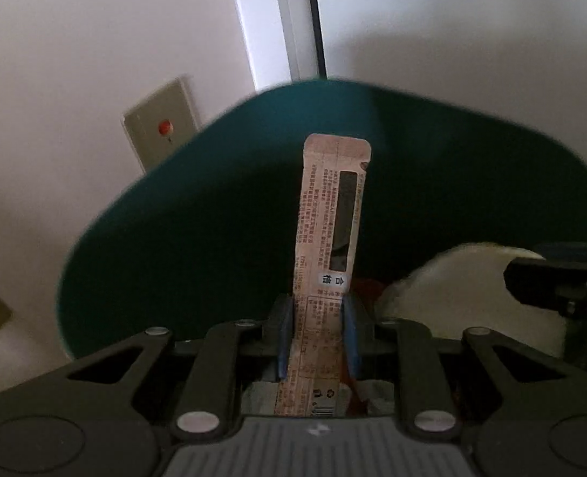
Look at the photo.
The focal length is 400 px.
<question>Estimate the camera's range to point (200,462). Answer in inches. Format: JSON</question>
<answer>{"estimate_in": 2.1}</answer>
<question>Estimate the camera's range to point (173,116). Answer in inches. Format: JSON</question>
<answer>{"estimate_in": 17.2}</answer>
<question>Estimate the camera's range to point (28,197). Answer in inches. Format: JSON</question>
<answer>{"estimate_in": 12.7}</answer>
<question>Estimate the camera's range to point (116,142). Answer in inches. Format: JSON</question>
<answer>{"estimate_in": 15.2}</answer>
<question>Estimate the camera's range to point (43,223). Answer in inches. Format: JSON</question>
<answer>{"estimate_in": 13.6}</answer>
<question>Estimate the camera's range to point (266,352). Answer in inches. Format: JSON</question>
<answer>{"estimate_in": 3.8}</answer>
